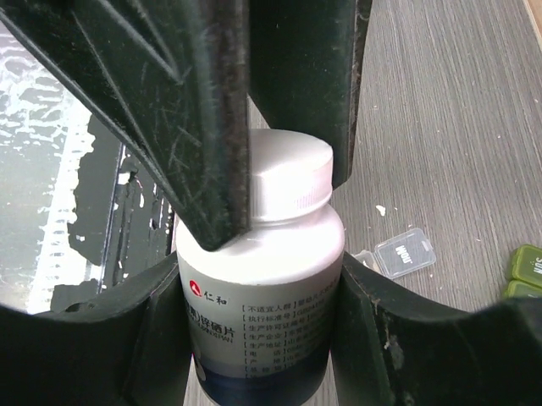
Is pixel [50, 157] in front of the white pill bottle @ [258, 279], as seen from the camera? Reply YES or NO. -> NO.
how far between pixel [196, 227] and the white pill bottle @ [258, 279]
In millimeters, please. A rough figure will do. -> About 20 millimeters.
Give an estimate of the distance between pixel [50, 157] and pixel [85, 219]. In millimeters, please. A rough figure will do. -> About 88 millimeters.
